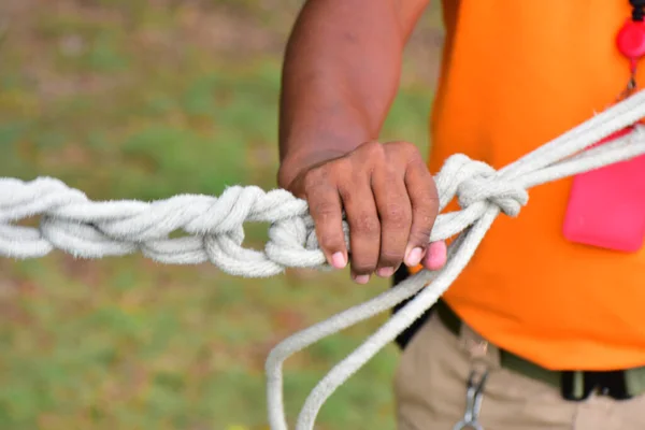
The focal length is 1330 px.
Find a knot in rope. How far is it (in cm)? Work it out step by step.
Pixel: (478, 185)
Edges: (440, 172), (527, 201)
Apparent size = √((527 − 440)² + (201 − 172)²) = 92 px
Physical size ≈ 5.8 cm
Depth = focal length × physical size ÷ apparent size = 1330 × 5.8 ÷ 92 = 83.8 cm
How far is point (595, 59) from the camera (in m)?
0.925
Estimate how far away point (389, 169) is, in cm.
79.8
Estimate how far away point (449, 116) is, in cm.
100.8
